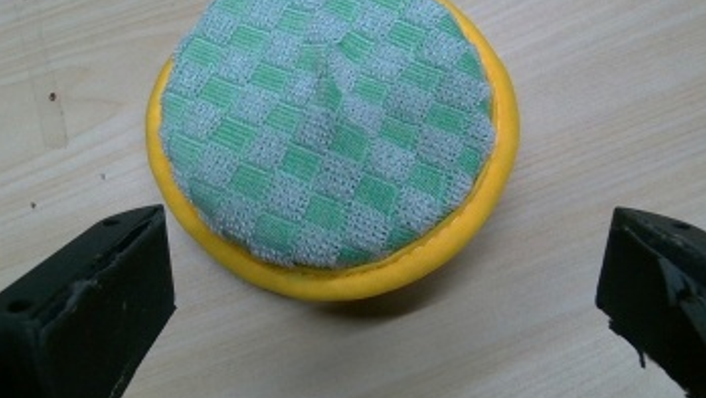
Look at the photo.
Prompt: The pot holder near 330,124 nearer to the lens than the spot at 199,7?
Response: yep

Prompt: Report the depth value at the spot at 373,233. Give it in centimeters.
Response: approximately 12.4cm

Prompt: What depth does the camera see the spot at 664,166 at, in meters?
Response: approximately 0.156m

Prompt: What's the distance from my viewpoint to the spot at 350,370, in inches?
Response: approximately 5.6in

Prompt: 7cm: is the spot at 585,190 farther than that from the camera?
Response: yep

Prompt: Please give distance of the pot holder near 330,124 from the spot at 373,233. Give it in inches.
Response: approximately 1.4in

